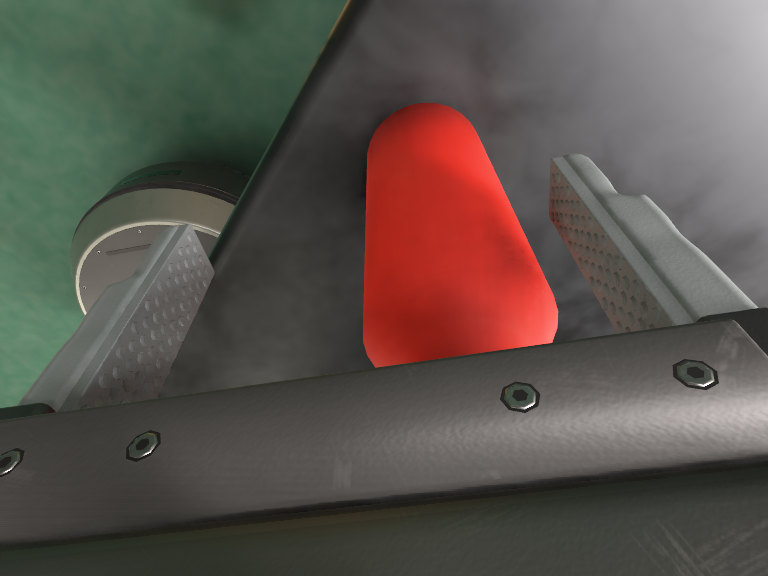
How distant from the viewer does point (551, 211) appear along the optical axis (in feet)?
0.48

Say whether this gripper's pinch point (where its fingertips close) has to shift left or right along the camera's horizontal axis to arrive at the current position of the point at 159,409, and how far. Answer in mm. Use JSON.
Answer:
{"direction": "left", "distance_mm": 28}

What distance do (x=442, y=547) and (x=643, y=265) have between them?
0.07 metres

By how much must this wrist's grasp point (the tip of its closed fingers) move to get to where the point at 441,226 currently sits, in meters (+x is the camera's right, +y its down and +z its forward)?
(0.023, 0.002, 0.000)

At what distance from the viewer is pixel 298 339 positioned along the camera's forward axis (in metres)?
0.35

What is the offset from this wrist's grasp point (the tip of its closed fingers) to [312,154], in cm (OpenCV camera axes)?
(-3.5, -5.2, 11.4)

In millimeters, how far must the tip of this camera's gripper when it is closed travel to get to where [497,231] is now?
41

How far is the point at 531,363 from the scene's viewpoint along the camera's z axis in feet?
0.21

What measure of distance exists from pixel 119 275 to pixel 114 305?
1056 millimetres

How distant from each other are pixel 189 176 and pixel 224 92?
204mm

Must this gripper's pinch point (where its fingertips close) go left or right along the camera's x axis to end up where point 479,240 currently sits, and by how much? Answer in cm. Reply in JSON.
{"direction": "right", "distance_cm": 3.3}

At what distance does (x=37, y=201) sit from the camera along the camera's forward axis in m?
1.21

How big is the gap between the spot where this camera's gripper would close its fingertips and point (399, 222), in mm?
17

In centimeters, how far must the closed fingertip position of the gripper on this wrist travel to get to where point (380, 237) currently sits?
1.9

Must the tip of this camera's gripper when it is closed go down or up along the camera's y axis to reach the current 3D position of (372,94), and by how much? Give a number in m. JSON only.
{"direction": "up", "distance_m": 0.078}

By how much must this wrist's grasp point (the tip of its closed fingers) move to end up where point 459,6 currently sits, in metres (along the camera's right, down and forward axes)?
(0.040, -0.109, 0.071)

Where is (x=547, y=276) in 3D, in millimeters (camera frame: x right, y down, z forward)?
(109, -8, 318)

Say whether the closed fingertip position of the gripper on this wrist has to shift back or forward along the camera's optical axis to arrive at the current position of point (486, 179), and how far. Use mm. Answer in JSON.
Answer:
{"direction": "forward", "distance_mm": 36}

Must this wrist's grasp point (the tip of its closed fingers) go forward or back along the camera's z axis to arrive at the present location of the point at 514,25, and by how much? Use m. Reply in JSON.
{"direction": "forward", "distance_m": 0.077}

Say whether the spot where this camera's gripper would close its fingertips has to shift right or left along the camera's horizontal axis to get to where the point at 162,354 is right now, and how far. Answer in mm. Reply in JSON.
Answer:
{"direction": "left", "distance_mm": 53}
